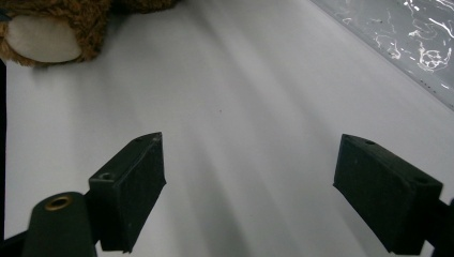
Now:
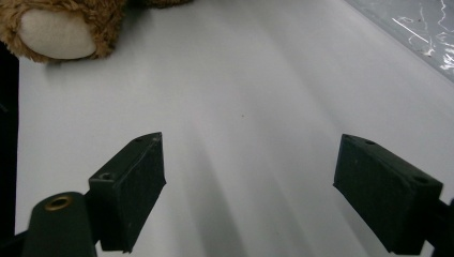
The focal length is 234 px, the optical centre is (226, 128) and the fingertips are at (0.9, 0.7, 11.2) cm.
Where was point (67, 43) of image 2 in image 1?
[54, 47]
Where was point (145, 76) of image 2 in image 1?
[133, 78]
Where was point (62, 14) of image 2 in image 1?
[48, 20]
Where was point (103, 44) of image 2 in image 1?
[88, 48]
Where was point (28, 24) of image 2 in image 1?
[15, 29]
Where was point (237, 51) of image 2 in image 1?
[217, 53]
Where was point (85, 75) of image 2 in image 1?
[71, 77]
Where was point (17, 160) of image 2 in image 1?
[7, 159]
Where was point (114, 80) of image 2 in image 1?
[100, 82]
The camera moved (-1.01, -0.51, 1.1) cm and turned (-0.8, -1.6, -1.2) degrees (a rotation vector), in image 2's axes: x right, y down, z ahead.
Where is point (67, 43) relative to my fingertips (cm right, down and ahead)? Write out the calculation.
Match in image 1: (54, 47)
Lens distortion: small
With the camera's turn undone = (54, 47) rotated by (0.8, 1.6, 1.2) degrees = (65, 41)
Parallax in x = 65 - 67 = -2 px, too small to triangulate
Depth ≈ 17.6 cm
Right of the camera ≈ -12.1 cm
Down from the camera ≈ -6.5 cm
From the fingertips = (right, down, depth) - fingertips = (-12.1, -6.5, 17.6) - (0.9, 0.7, 11.2) = (-13.0, -7.2, 6.4) cm
Between the fingers? no
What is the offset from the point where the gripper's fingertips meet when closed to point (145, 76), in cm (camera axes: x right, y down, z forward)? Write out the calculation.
Match in image 1: (133, 78)
Lens distortion: small
With the camera's turn undone = (133, 78) rotated by (0.8, 1.6, 1.2) degrees = (141, 73)
Parallax in x = 141 - 145 = -4 px, too small to triangulate
Depth ≈ 18.5 cm
Right of the camera = (x - centre x) × depth / focal length = (145 - 226) × 18.5 / 234 = -6.4 cm
Down from the camera = (y - centre y) × depth / focal length = (76 - 128) × 18.5 / 234 = -4.1 cm
From the fingertips = (right, down, depth) - fingertips = (-6.4, -4.1, 18.5) - (0.9, 0.7, 11.2) = (-7.3, -4.8, 7.3) cm
Between the fingers? no
